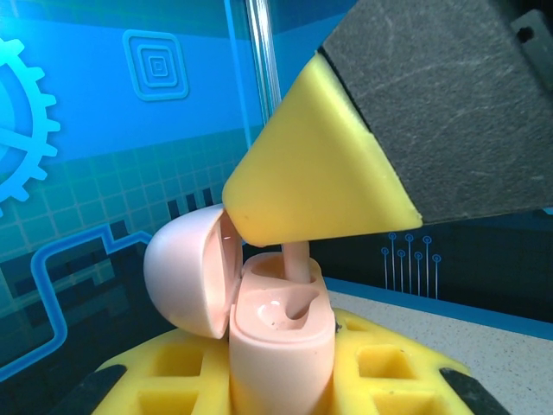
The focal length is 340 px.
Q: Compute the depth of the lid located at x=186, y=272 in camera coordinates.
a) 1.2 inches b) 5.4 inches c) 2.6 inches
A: c
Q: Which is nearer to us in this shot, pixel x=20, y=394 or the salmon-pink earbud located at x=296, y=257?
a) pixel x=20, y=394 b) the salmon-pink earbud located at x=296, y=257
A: b
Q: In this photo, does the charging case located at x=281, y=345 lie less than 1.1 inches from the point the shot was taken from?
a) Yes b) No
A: b
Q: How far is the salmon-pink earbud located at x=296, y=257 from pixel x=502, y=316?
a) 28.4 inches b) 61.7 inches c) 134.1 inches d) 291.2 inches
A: a
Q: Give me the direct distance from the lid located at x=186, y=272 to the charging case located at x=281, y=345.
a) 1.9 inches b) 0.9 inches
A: b
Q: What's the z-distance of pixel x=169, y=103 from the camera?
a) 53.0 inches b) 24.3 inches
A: b
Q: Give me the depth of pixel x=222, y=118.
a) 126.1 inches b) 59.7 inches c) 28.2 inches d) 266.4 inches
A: c
